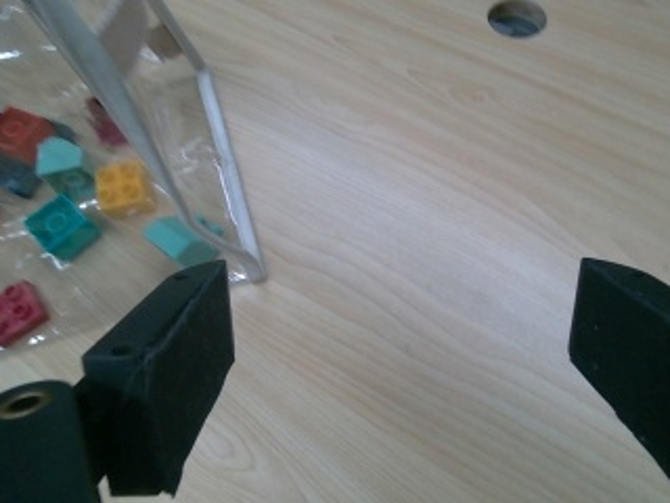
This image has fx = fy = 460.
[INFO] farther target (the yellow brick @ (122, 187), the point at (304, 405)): The yellow brick @ (122, 187).
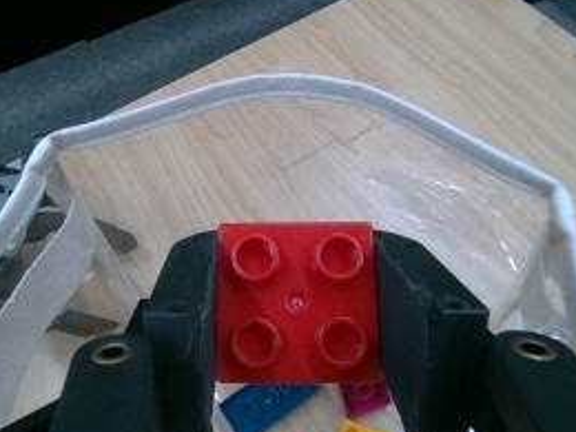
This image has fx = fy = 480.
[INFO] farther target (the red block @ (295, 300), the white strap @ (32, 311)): The white strap.
